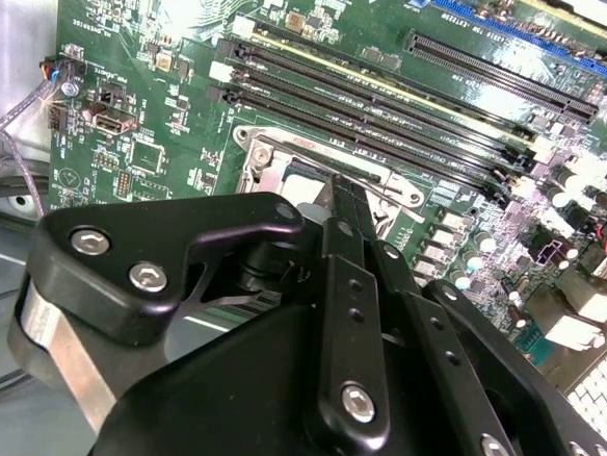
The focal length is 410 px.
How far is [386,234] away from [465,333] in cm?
11.6

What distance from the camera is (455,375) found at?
79 millimetres

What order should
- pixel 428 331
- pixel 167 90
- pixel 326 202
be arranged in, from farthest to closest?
pixel 167 90 > pixel 326 202 > pixel 428 331

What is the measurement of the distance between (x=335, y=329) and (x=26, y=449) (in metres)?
0.164

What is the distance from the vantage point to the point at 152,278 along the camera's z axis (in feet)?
0.241

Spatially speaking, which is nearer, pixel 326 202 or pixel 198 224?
pixel 198 224

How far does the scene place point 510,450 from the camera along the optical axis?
6.7 centimetres

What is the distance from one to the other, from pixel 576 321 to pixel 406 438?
184 millimetres

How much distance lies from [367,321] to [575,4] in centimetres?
10.8

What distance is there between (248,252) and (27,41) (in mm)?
189

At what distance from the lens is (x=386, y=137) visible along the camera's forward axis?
0.199 metres

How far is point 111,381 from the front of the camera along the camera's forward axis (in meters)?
0.065

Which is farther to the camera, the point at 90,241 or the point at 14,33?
the point at 14,33

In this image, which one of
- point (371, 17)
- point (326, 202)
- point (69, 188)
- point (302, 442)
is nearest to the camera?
point (302, 442)

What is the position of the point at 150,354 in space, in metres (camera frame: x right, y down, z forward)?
(-0.027, 0.022, 0.073)

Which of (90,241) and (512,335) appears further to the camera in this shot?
(512,335)

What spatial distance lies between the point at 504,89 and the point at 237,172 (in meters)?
0.132

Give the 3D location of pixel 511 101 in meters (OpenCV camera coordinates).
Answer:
(0.096, -0.058, 0.188)

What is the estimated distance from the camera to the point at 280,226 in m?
0.108

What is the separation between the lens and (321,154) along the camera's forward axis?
205 millimetres

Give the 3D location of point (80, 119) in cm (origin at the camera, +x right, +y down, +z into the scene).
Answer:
(-11.4, -5.6, 21.0)

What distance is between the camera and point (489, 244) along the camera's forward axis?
8.45 inches

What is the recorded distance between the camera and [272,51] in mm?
183
